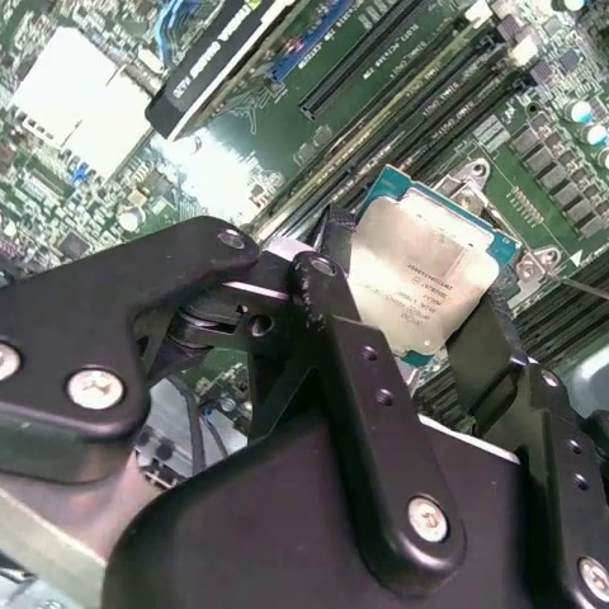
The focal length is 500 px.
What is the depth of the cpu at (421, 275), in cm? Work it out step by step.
Actual size ≈ 4.3 cm
Opposite edges: (352, 233), (473, 308)
Size in the image = sqrt((473 - 352)^2 + (308 - 233)^2) = 142 px
Distance = focal length * actual size / size in the image = 500 * 4.3 / 142 = 15.1 cm
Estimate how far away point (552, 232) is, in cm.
23.6
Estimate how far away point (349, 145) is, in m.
0.215
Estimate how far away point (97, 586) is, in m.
0.056
